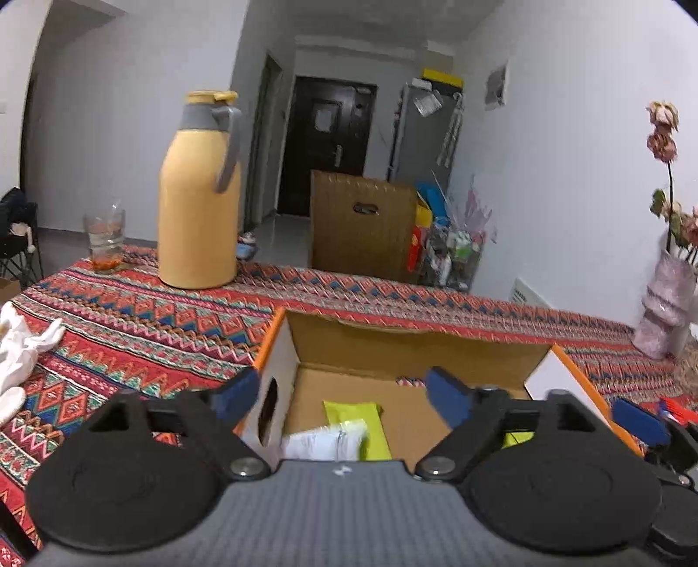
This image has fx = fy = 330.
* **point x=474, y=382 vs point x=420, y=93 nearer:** Point x=474, y=382.
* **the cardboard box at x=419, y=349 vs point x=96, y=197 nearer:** The cardboard box at x=419, y=349.
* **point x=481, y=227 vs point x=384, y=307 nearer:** Point x=384, y=307.
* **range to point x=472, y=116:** 2.24 m.
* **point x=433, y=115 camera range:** 2.56 m.
